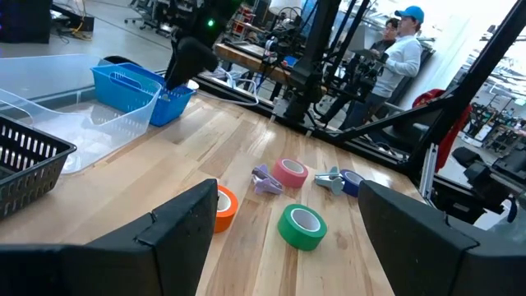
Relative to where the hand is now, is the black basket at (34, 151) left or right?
Left

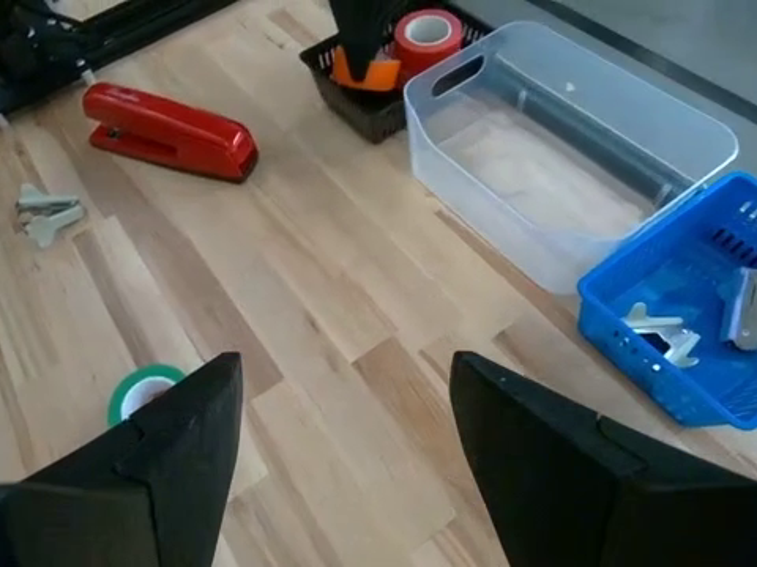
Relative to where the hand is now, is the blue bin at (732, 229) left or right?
Right

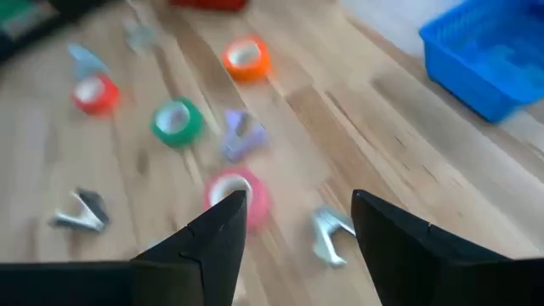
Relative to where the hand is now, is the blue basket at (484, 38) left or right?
Right

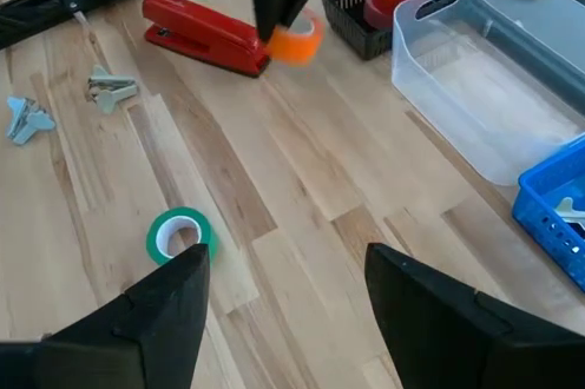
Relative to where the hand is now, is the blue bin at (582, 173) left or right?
Right

